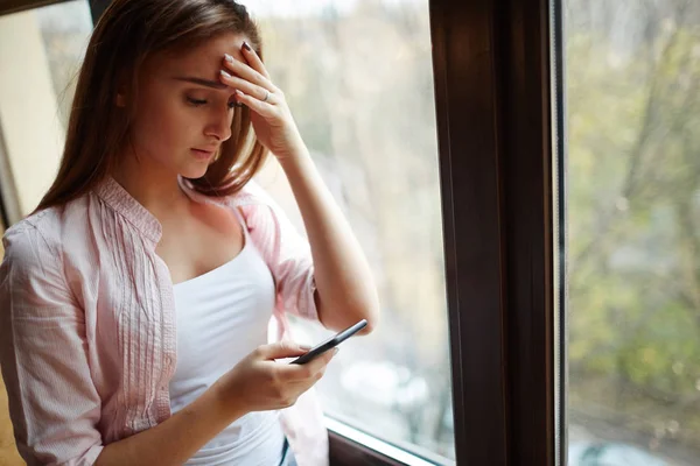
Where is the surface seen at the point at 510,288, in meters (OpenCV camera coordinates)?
(0.22, 0.08, 0.76)

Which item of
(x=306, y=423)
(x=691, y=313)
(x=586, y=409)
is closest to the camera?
(x=691, y=313)

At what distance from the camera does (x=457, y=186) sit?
76 cm

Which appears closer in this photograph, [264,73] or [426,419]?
[264,73]

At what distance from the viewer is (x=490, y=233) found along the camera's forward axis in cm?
74

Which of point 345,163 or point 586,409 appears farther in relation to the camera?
point 345,163

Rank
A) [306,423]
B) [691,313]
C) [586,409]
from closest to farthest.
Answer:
1. [691,313]
2. [586,409]
3. [306,423]

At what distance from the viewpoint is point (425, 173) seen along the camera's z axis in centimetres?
88

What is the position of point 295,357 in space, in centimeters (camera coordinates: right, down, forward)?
(-8, 17, 76)

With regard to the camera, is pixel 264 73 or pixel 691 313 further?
pixel 264 73

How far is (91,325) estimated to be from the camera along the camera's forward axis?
0.71m

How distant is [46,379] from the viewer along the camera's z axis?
69cm

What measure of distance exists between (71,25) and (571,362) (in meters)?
1.38

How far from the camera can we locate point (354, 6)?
0.89 m

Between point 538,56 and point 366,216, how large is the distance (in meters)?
0.44

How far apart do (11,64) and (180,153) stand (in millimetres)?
1042

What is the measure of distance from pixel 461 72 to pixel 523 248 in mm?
249

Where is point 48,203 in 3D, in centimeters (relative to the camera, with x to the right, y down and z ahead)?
(-42, -4, 77)

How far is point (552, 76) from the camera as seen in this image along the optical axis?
680mm

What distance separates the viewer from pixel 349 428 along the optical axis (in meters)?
1.15

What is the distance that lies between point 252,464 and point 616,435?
1.80 ft

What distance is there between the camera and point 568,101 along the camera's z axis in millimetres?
697

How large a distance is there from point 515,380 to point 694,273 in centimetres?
28
